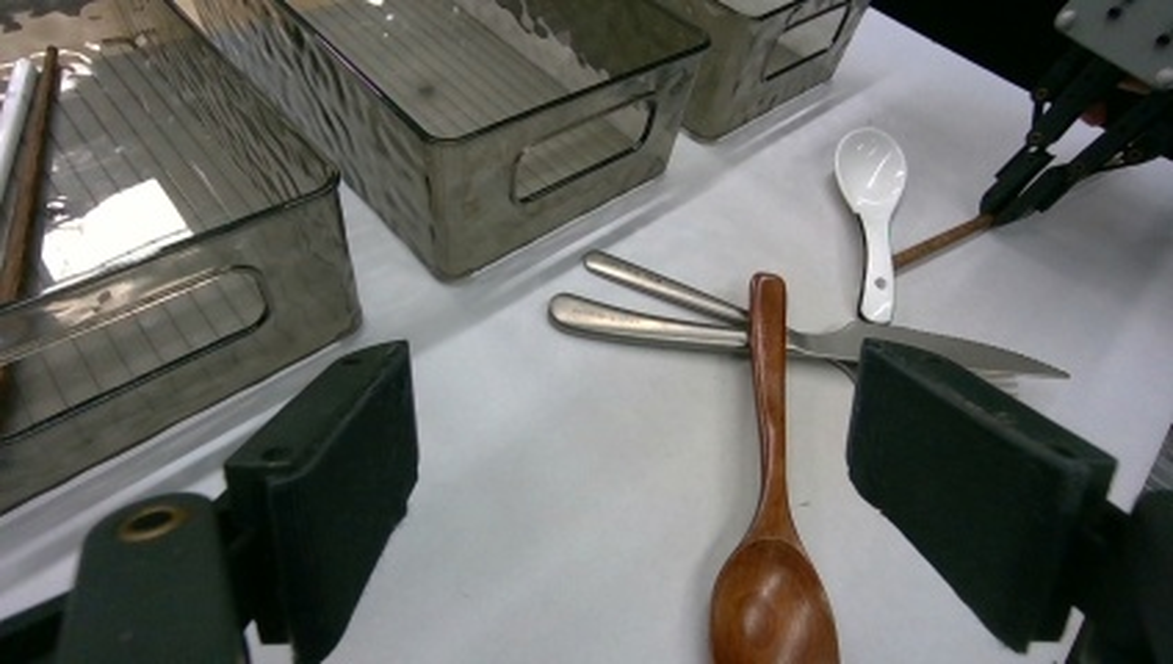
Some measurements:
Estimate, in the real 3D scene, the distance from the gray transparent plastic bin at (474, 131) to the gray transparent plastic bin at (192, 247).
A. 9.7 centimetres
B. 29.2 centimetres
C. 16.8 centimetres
A. 9.7 centimetres
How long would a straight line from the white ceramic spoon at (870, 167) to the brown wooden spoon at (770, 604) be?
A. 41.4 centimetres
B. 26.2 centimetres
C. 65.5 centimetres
B. 26.2 centimetres
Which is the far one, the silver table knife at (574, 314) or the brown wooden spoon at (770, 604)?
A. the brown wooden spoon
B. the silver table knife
B. the silver table knife
